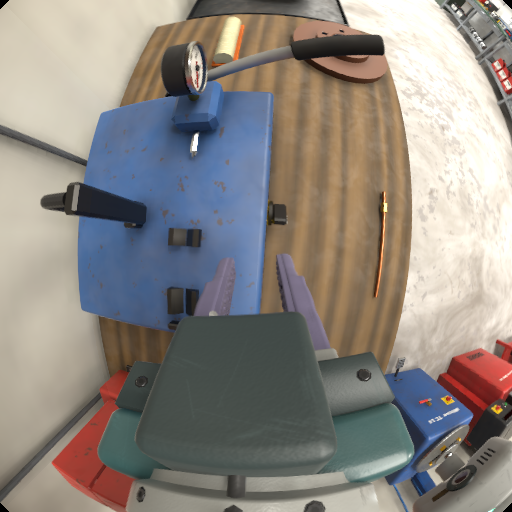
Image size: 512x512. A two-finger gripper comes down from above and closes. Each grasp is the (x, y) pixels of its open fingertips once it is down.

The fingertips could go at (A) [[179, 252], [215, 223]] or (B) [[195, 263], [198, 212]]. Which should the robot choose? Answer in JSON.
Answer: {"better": "B", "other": "slips"}

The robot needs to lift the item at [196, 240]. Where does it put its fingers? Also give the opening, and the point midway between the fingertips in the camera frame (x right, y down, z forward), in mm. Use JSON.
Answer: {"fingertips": [[195, 210], [199, 265]], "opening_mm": 69, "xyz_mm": [-74, -22, 259]}

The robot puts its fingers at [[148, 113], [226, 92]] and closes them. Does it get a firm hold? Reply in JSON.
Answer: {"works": false, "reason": "misses"}

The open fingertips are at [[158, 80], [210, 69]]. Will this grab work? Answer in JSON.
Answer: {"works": true}

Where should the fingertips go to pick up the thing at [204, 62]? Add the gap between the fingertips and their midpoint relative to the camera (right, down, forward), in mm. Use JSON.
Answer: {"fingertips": [[157, 74], [216, 64]], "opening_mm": 66, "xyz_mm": [-72, -195, 153]}

